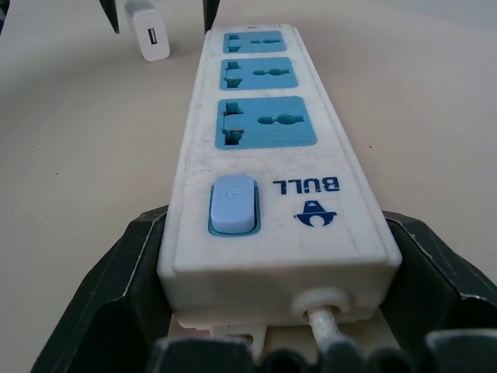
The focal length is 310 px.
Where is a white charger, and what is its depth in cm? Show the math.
Pixel: (145, 19)
Edges: (135, 34), (164, 21)
Apparent span = sqrt((164 - 135)^2 + (34 - 21)^2) = 32 px
Physical span ≈ 2.4 cm
Depth = focal length * physical span / apparent span = 310 * 2.4 / 32 = 23.2 cm
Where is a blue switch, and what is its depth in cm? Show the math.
Pixel: (234, 192)
Edges: (211, 204), (255, 204)
Apparent span = 255 - 211 = 44 px
Physical span ≈ 1.0 cm
Depth = focal length * physical span / apparent span = 310 * 1.0 / 44 = 7.0 cm
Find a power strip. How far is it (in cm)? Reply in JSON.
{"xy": [276, 232], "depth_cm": 7.1}
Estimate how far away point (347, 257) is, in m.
0.07
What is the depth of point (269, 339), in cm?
8.9
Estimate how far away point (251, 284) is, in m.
0.07
